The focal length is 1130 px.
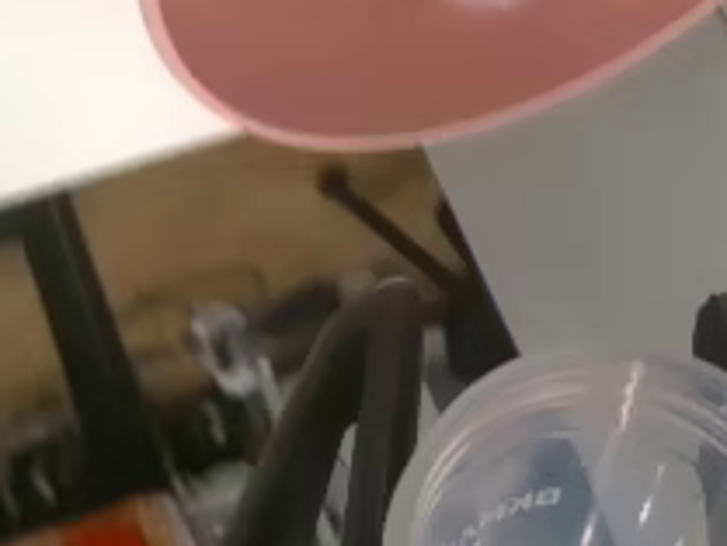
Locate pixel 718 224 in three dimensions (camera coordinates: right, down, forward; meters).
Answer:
(0.154, -0.021, 0.481)

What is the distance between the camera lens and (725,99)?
17.61 inches

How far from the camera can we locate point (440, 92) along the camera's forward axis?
268 mm

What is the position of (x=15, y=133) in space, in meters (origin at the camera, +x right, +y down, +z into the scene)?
(-0.098, -0.039, 0.337)

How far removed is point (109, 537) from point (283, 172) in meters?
1.124

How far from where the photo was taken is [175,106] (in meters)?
0.354

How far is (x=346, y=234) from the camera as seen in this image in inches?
86.18

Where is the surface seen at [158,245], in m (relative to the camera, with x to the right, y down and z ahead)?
(-0.342, -0.043, 1.965)

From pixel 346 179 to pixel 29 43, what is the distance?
5.605ft

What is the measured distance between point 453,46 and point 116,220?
162.3 centimetres

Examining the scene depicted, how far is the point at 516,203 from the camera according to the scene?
0.711 m

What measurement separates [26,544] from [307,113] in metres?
0.656

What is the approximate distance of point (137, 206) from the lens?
1.820 metres

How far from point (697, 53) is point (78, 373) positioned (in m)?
0.564

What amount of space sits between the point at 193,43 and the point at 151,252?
178.5 centimetres

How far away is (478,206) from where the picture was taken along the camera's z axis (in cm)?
77.7

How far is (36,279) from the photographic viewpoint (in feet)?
2.915

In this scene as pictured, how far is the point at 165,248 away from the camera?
6.525 ft
